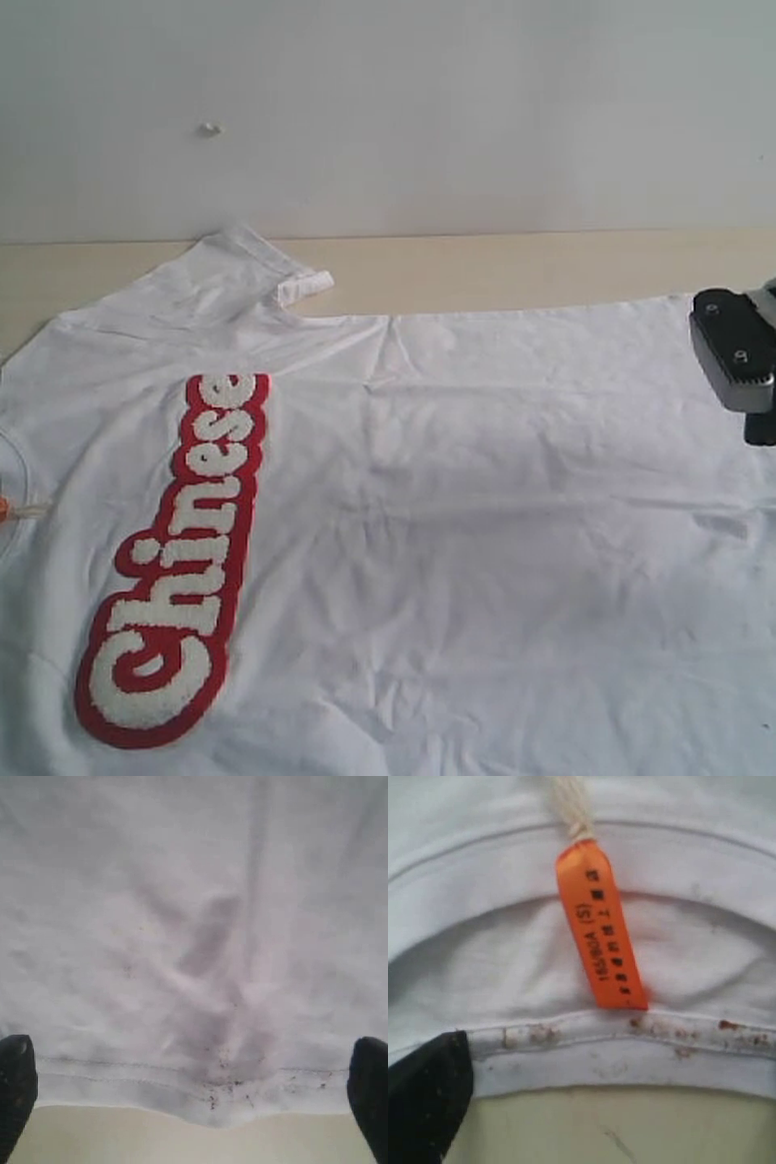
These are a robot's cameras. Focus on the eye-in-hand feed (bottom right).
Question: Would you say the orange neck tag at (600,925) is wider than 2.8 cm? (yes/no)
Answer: No

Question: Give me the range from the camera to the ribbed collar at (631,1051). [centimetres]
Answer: About 12 cm

